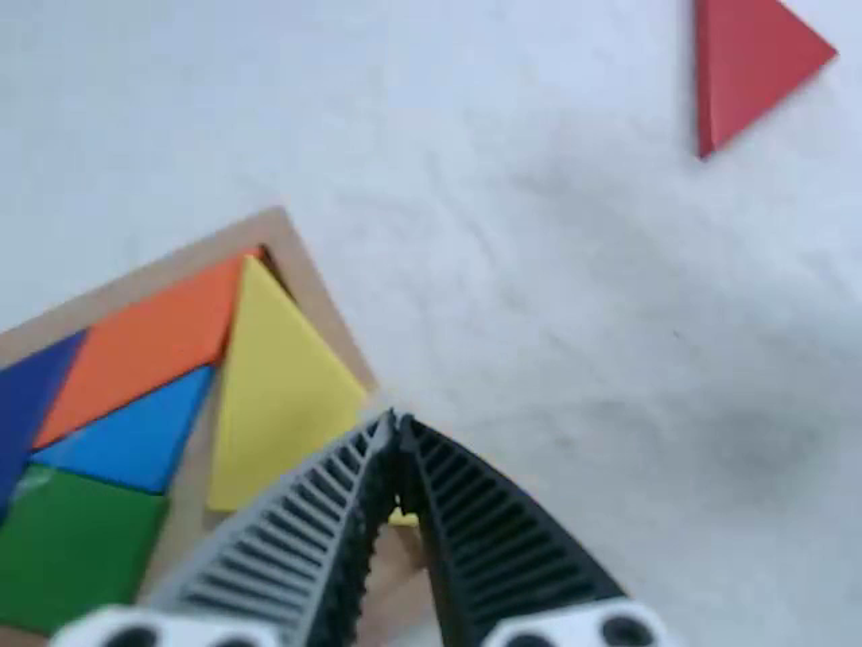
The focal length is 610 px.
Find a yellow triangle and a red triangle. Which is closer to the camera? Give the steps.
Yellow triangle: pixel (275, 386), depth ≈ 18.8 cm
Red triangle: pixel (749, 59), depth ≈ 23.1 cm
Compare the depths: 18.8 < 23.1
Answer: yellow triangle
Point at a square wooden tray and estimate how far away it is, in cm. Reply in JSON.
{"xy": [317, 289], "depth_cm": 20.0}
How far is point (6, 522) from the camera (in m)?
0.175
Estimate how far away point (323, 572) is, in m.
0.086
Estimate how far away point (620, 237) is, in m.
0.210
